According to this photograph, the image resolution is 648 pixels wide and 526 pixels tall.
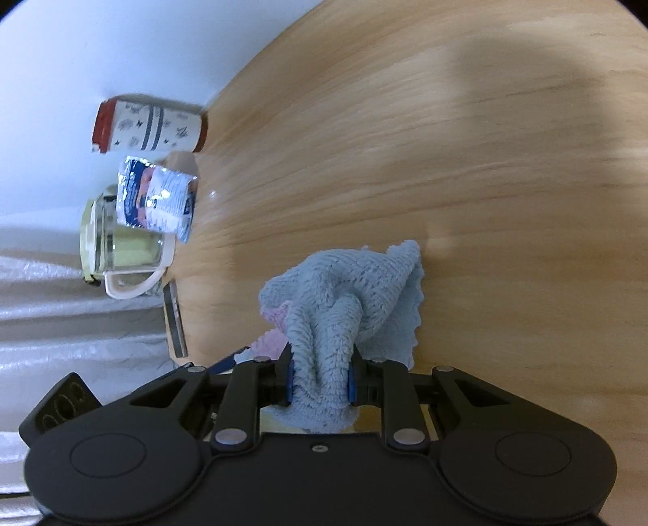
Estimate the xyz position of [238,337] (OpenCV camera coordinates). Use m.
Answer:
(-0.096, 0.076, 0.369)

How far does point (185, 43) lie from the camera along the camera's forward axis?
0.831 ft

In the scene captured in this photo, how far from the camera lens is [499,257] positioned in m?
0.14

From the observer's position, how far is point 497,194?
0.14 meters

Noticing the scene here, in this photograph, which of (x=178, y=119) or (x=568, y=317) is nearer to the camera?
(x=568, y=317)

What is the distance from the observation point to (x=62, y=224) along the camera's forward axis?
0.82 m

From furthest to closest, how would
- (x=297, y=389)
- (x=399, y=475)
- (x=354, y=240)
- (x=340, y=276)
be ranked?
(x=354, y=240) → (x=340, y=276) → (x=297, y=389) → (x=399, y=475)

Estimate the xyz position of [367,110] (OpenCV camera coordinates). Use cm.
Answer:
(3.8, -12.0, 19.3)

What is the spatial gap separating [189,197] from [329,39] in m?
0.33

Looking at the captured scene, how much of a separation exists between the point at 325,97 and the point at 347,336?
20.6 centimetres

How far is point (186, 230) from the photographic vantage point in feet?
1.58

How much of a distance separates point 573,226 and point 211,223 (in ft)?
1.35

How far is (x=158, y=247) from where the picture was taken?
22.38 inches

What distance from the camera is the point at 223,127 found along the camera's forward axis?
369 millimetres

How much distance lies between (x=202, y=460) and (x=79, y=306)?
1.18 meters

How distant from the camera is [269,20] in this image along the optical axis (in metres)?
0.24

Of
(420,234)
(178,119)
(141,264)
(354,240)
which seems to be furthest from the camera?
(141,264)

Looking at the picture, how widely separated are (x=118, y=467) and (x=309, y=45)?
324 mm

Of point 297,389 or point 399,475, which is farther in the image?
point 297,389

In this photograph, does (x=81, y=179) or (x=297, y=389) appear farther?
(x=81, y=179)

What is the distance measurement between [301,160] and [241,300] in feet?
0.59

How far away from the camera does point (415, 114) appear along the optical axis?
0.17 metres

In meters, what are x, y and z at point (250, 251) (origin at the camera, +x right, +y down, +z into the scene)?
(-0.071, -0.028, 0.326)
